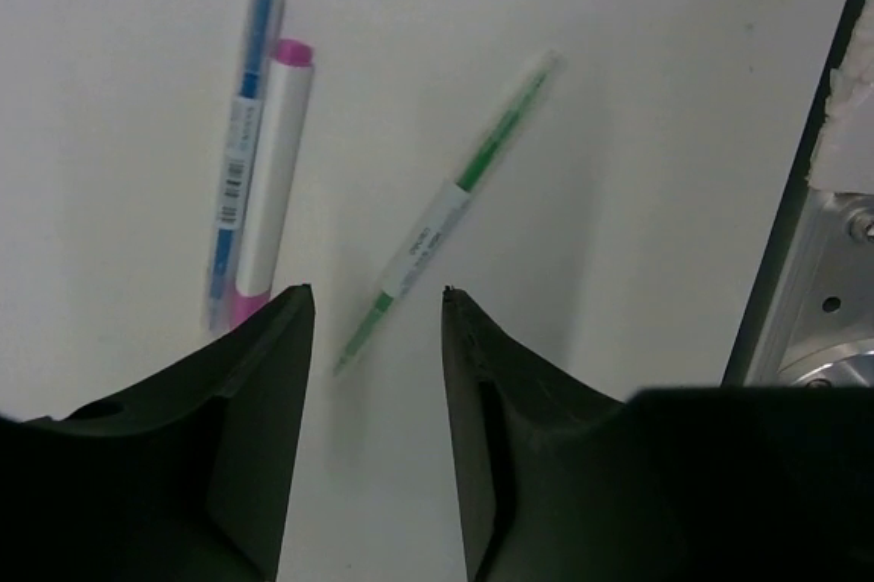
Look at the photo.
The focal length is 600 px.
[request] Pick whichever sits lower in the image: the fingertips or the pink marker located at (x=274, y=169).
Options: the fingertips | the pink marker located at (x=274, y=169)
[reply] the fingertips
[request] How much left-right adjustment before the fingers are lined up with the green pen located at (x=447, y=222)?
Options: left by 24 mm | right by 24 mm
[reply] right by 24 mm
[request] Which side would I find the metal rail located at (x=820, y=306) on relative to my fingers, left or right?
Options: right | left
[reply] right
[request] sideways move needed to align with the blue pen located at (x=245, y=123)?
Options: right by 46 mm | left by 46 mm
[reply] left by 46 mm
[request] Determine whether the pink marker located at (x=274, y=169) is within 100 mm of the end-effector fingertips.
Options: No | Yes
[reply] Yes
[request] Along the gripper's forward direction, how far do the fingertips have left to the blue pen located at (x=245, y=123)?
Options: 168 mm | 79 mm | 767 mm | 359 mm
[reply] 79 mm
